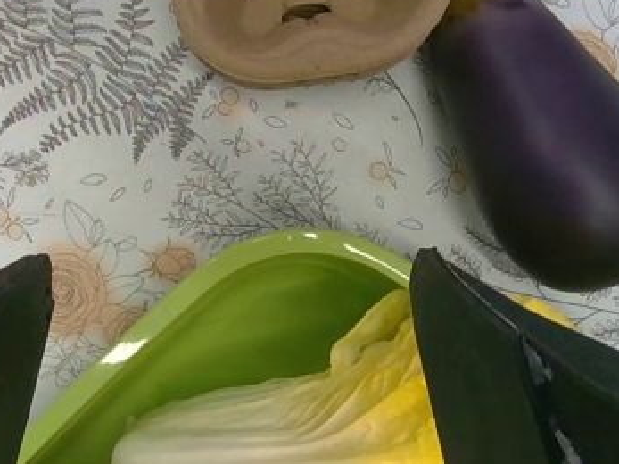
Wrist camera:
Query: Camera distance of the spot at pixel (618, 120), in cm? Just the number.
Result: 27.4
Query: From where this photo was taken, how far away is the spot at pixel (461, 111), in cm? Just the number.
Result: 29.5
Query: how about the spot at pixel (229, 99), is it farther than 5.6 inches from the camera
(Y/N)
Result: Y
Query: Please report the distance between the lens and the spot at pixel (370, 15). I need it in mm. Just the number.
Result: 291
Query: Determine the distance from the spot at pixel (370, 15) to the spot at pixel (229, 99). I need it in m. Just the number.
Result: 0.077
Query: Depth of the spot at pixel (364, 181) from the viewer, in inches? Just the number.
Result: 13.2
